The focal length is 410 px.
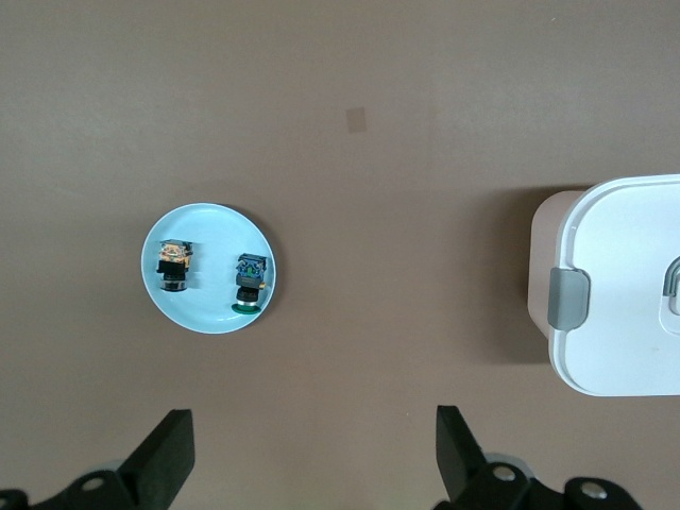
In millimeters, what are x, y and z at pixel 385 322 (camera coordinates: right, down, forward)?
(62, 93, 612)

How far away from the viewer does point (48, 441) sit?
2.142 ft

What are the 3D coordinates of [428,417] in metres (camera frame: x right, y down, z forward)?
(0.137, 0.252, 0.658)

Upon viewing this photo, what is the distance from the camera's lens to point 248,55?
50.7 cm

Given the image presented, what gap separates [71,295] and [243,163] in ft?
1.043

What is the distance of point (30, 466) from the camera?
665 mm

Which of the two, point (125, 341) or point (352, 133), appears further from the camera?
point (125, 341)

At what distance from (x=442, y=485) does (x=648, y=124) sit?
63.0cm

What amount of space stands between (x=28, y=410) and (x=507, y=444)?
0.769m

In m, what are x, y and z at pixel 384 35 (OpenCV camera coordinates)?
(0.050, -0.277, 0.506)

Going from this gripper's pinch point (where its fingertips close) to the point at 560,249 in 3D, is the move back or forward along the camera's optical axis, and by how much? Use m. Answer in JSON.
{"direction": "forward", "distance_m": 0.261}

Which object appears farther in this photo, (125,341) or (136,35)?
(125,341)

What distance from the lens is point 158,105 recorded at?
0.520m

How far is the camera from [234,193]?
554mm

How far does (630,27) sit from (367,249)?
1.415 ft

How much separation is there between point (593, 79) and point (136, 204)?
0.622 m

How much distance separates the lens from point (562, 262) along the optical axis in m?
0.430

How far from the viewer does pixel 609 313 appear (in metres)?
0.429

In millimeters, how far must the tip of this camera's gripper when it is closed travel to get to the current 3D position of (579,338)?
377

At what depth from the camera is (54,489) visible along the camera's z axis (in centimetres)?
67.8

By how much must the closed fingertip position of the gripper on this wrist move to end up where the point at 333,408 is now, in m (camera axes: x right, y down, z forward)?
(-0.006, 0.173, 0.485)

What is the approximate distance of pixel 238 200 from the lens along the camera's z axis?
55.6 centimetres

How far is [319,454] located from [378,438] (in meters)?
0.101

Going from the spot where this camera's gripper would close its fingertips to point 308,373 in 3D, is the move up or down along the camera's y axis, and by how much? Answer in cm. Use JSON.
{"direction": "down", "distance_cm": 11.3}

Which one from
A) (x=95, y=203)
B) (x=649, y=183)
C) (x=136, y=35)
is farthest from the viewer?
(x=95, y=203)

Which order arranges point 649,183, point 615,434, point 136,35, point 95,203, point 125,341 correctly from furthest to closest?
point 615,434 > point 125,341 > point 95,203 > point 136,35 > point 649,183
